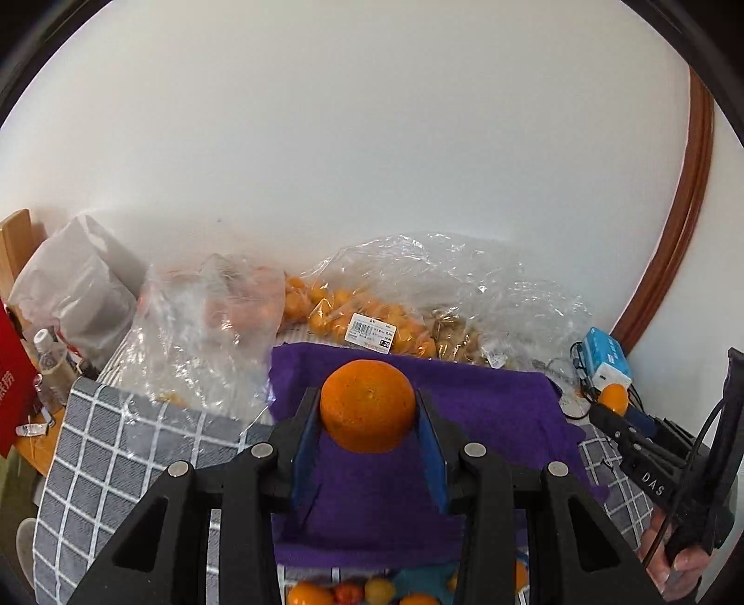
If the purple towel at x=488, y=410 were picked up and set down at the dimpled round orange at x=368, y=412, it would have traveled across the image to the left.
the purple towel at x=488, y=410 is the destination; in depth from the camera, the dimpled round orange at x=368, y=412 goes farther
